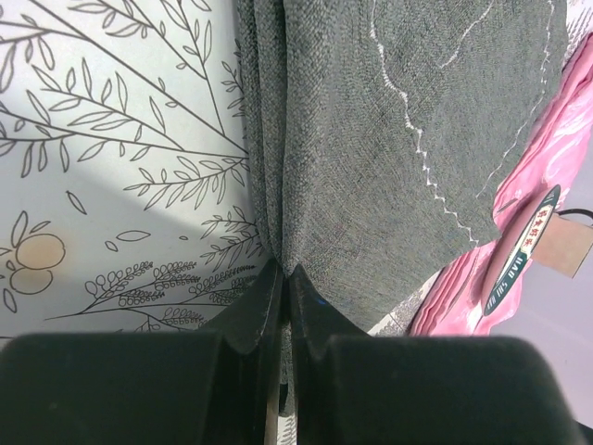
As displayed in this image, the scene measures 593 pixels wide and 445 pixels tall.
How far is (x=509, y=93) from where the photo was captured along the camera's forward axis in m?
0.252

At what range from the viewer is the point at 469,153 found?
24.6 cm

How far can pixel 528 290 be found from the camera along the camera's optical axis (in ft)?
2.750

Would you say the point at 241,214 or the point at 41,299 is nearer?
the point at 41,299

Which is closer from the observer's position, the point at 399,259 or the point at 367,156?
the point at 367,156

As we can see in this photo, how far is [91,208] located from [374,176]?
0.389ft

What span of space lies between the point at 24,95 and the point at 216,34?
0.046 m

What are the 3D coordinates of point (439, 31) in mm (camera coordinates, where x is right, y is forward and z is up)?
(65, 156, 84)

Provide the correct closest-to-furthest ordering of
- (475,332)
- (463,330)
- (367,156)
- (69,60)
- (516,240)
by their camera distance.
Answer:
(69,60) → (367,156) → (516,240) → (463,330) → (475,332)

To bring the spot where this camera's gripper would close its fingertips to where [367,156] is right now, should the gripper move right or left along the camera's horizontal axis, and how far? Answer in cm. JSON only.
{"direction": "right", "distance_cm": 3.5}

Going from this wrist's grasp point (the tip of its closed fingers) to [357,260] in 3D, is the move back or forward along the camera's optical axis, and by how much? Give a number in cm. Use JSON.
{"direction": "forward", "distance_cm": 3.5}

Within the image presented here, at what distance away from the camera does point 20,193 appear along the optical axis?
7.7 centimetres

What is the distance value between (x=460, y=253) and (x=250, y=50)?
0.828 feet

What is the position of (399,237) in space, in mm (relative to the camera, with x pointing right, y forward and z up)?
(64, 211, -7)

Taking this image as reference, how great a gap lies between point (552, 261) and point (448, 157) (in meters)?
0.520

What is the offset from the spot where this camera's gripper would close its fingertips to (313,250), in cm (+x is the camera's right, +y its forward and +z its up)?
(1.2, 0.6, 0.7)

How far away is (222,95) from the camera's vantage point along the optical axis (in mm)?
101

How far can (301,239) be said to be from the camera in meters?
0.137

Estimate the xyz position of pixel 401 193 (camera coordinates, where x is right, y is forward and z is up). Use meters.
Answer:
(0.059, 0.192, 0.017)

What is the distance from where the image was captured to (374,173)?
16.5cm

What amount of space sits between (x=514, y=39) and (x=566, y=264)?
0.513 metres

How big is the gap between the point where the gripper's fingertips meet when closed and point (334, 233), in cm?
2.9

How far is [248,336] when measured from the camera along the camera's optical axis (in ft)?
0.242

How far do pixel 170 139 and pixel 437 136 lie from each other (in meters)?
0.154

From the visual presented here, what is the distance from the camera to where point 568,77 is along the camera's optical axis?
33.3cm

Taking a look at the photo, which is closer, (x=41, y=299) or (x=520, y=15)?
(x=41, y=299)

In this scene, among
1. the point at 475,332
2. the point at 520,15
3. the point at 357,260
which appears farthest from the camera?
the point at 475,332
